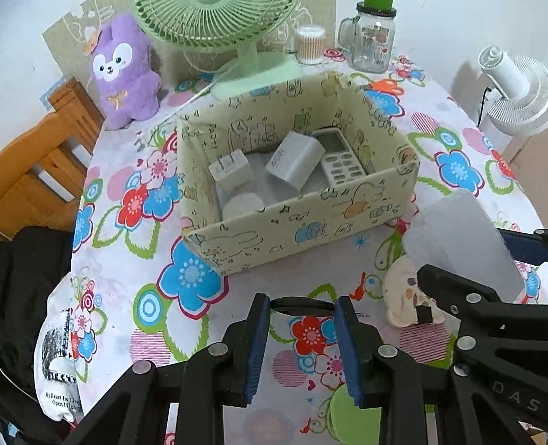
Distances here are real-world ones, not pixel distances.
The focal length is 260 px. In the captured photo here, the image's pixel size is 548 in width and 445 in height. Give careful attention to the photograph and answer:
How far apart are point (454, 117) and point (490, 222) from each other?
338mm

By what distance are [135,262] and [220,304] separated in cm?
12.8

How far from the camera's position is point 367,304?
22.7 centimetres

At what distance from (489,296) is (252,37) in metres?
0.38

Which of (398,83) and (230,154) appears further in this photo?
(398,83)

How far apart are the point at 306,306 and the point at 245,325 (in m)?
0.04

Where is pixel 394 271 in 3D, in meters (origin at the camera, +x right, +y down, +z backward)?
(0.118, 0.048, -0.230)

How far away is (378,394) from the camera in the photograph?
0.06 m

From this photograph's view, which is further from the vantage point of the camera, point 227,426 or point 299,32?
point 299,32

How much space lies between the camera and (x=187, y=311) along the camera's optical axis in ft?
0.81

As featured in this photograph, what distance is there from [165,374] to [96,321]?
279mm

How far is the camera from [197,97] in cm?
42.7

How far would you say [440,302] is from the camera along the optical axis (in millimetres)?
102

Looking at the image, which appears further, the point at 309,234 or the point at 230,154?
the point at 230,154

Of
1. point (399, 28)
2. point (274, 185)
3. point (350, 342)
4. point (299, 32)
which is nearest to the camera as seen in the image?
point (350, 342)

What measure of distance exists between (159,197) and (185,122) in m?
0.12

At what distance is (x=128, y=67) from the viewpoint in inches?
13.14

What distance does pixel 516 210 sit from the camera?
0.797 ft

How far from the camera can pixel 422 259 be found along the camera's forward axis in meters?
0.13

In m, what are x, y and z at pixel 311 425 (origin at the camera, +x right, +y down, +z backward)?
(0.029, 0.188, -0.180)

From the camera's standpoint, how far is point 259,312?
0.10 m

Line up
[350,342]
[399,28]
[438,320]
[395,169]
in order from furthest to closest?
[399,28], [438,320], [395,169], [350,342]

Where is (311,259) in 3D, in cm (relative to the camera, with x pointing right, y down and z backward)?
(3.8, 3.8, -25.7)
